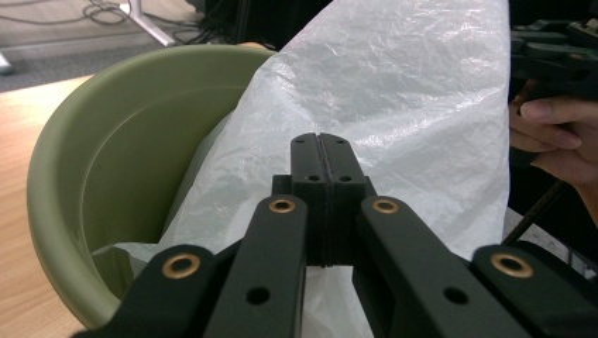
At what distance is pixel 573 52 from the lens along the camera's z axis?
0.19 meters

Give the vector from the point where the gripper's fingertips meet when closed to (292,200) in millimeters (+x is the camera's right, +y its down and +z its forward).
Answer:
(-6, 13, -28)

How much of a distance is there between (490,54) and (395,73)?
0.05 meters

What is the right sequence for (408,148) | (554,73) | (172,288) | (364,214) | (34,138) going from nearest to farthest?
(172,288), (364,214), (408,148), (554,73), (34,138)

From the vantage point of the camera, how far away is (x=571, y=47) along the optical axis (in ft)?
0.66

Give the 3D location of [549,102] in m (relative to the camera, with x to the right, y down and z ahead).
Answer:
(0.170, -0.046, 0.206)

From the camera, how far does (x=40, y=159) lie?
0.12m

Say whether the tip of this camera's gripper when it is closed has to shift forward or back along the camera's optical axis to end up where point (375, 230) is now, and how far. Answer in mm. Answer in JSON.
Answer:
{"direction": "back", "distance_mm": 39}

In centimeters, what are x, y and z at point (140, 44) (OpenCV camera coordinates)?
(-87.9, -69.2, 168.4)

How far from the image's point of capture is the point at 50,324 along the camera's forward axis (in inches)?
9.47

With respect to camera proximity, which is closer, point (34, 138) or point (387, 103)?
point (387, 103)

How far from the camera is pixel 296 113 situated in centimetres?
15.0

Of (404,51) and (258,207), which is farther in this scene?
(404,51)

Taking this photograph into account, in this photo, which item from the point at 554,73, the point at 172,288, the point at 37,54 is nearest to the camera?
the point at 172,288

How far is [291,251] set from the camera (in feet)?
0.20

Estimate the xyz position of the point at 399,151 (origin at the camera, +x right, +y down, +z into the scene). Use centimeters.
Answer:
(4.2, -0.7, 12.8)

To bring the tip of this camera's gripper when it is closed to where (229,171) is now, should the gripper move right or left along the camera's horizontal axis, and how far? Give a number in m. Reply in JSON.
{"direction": "left", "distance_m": 0.035}

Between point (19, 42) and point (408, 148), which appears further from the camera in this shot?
point (19, 42)

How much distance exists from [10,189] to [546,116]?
1.549 feet

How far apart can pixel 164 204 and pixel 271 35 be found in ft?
4.96

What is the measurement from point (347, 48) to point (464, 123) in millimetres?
68

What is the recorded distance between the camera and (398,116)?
5.56 inches

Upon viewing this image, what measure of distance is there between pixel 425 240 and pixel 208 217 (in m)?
0.09

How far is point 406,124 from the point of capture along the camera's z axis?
13.6 cm

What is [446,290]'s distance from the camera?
0.05 meters

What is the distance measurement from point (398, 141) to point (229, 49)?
0.15 meters

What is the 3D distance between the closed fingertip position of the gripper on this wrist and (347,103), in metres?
0.05
